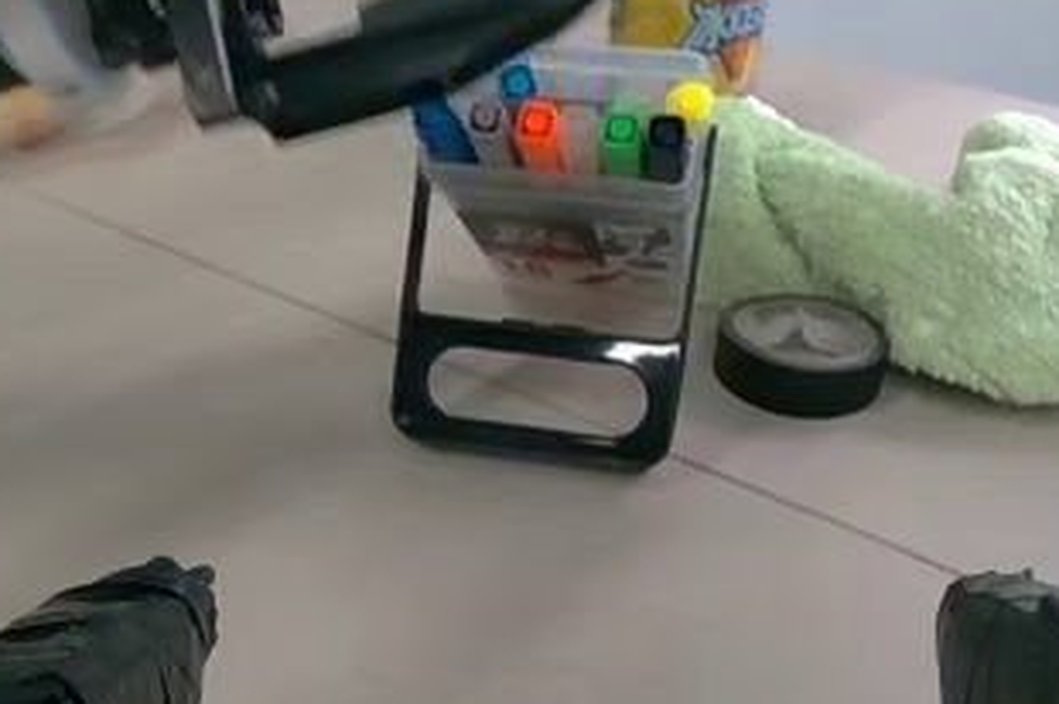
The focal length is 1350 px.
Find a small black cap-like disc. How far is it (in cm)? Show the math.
Location: (801, 353)
Edges: (715, 357), (886, 357)
Size in pixels = 886 - 715 = 171 px
Physical size ≈ 4.7 cm
Depth = focal length × physical size / size in pixels = 1350 × 4.7 / 171 = 37.1 cm
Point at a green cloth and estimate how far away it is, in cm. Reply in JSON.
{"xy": [961, 261], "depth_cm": 37.7}
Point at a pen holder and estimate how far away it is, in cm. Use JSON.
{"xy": [548, 268], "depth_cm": 38.6}
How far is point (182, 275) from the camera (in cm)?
44.6
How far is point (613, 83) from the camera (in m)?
0.31
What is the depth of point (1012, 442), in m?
0.37
